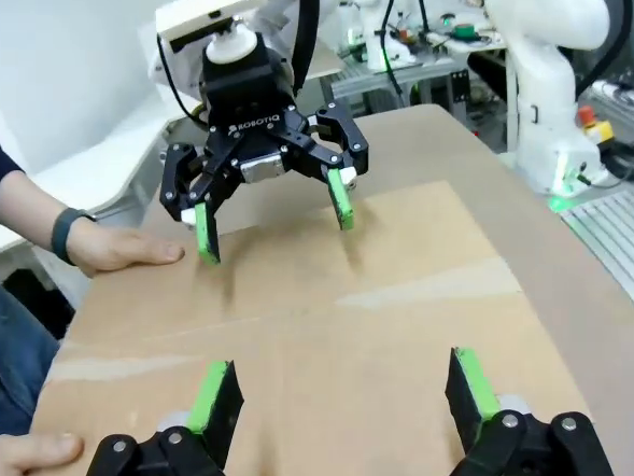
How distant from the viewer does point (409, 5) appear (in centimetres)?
215.5

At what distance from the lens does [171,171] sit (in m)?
0.269

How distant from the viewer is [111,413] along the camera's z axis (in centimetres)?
20.4

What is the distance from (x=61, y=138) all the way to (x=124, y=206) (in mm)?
943

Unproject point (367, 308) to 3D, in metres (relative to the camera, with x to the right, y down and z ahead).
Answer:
(0.031, 0.043, 0.236)

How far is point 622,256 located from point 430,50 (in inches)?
60.32

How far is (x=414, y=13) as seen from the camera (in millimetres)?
2180

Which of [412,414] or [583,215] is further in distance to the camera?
[583,215]

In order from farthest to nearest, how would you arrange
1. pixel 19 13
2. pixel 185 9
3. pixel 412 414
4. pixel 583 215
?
pixel 19 13 → pixel 583 215 → pixel 185 9 → pixel 412 414

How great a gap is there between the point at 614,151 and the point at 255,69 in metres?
0.840

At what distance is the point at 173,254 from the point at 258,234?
7.8 cm

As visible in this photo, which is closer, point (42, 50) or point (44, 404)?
point (44, 404)

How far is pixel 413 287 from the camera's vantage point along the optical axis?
239 mm

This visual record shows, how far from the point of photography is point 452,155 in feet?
1.891

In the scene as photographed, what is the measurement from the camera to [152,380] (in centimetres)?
22.2

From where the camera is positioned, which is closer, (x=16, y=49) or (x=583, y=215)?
(x=583, y=215)

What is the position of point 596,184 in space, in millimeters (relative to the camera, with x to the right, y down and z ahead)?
(549, -107, 624)

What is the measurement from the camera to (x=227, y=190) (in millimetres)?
285

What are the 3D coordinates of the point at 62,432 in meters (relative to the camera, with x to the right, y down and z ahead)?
(-0.165, 0.126, 0.193)

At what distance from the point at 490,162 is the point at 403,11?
2.131 m

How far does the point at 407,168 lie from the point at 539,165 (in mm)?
283

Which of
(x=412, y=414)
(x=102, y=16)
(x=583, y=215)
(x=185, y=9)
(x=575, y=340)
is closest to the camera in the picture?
(x=412, y=414)

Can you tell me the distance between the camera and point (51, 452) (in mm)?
163
